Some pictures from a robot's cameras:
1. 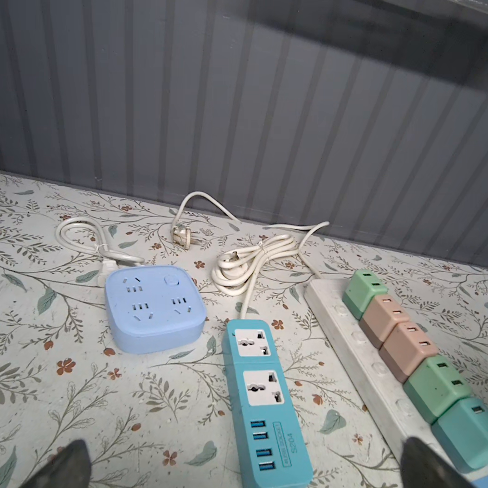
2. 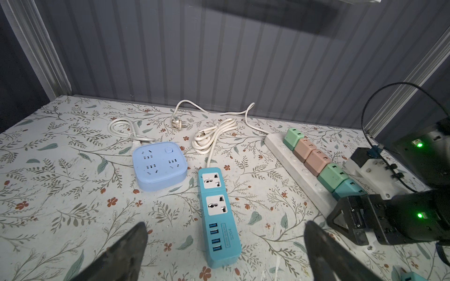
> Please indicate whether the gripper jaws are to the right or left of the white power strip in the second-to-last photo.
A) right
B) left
B
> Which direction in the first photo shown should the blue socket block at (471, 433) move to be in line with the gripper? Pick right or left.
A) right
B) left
B
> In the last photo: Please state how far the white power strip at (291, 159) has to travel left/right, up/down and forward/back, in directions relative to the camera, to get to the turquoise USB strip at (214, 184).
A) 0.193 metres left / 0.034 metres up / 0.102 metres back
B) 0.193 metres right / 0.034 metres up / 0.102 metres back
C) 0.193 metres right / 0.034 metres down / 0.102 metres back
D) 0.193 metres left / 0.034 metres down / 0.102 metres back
D
